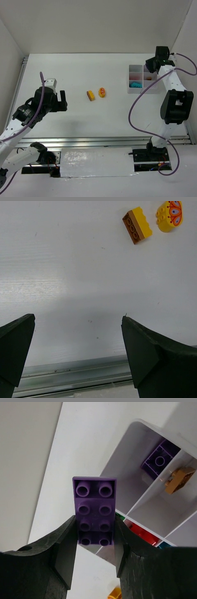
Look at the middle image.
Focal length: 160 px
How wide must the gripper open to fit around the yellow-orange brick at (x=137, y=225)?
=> 41 mm
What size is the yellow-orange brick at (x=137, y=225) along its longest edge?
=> 64 mm
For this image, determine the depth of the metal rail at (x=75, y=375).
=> 354 mm
